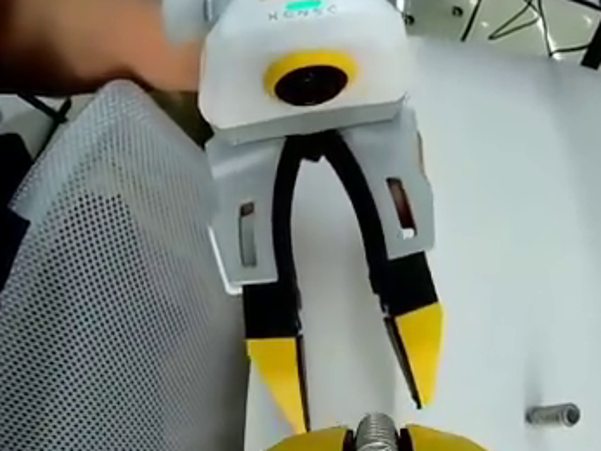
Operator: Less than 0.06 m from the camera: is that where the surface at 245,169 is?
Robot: no
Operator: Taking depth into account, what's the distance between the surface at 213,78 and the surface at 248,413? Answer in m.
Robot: The distance is about 0.222 m.
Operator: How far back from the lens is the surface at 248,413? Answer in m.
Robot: 0.236 m, roughly.
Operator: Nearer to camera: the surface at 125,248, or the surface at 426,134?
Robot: Should be the surface at 125,248.
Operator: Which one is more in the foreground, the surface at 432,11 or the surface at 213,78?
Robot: The surface at 213,78 is closer.
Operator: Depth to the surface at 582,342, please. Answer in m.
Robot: Roughly 0.215 m.
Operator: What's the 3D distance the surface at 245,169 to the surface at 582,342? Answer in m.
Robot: 0.275 m
